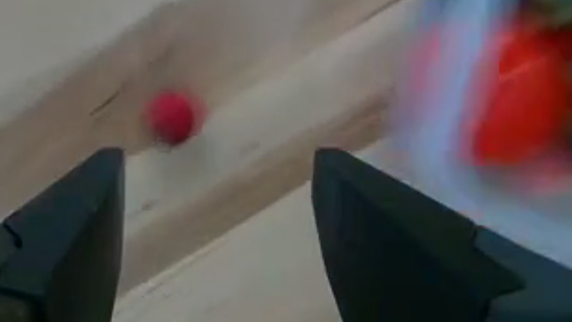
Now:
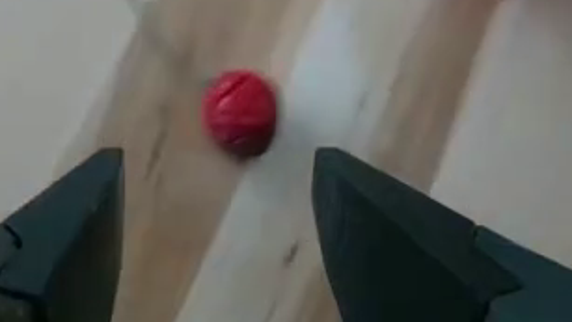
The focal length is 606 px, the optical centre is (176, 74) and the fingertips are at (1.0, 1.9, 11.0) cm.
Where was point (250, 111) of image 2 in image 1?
[177, 120]
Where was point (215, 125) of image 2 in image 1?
[151, 116]
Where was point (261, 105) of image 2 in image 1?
[186, 120]
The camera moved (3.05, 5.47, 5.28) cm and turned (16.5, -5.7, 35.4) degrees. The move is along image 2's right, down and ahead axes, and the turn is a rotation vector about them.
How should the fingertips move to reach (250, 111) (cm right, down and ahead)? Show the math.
Same point in image 1: (177, 120)
Lens distortion: small
Corrected for the turn = (177, 120) rotated by (-16.5, 5.7, -35.4) degrees = (319, 265)
Disparity in y = 265 − 111 = 154 px
Pixels from centre = 265 − 74 = 191 px
Depth = (focal length × move down − pixels from centre × move ahead) / disparity = (606 × 5.47 − 191 × 5.28) / 154 = (3314.82 − 1008.48) / 154 = 2306.34 / 154 = 15.0 cm
Right of the camera = (x − centre x) × depth / focal length = (250 − 176) × 15.0 / 606 = 1.8 cm
Down from the camera = (y − centre y) × depth / focal length = (111 − 74) × 15.0 / 606 = 0.9 cm
From the fingertips = (right, down, depth) − fingertips = (1.8, 0.9, 15.0) − (1.0, 1.9, 11.0) = (0.8, -1.0, 4.0) cm
Between the fingers? no
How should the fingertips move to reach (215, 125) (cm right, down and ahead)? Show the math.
Same point in image 1: (151, 116)
Lens distortion: small
Corrected for the turn = (151, 116) rotated by (-16.5, 5.7, -35.4) degrees = (294, 278)
Disparity in y = 278 − 125 = 153 px
Pixels from centre = 278 − 74 = 204 px
Depth = (focal length × move down − pixels from centre × move ahead) / disparity = (606 × 5.47 − 204 × 5.28) / 153 = (3314.82 − 1077.12) / 153 = 2237.7 / 153 = 14.6 cm
Right of the camera = (x − centre x) × depth / focal length = (215 − 176) × 14.6 / 606 = 0.9 cm
Down from the camera = (y − centre y) × depth / focal length = (125 − 74) × 14.6 / 606 = 1.2 cm
From the fingertips = (right, down, depth) − fingertips = (0.9, 1.2, 14.6) − (1.0, 1.9, 11.0) = (-0.1, -0.7, 3.6) cm
Between the fingers? no
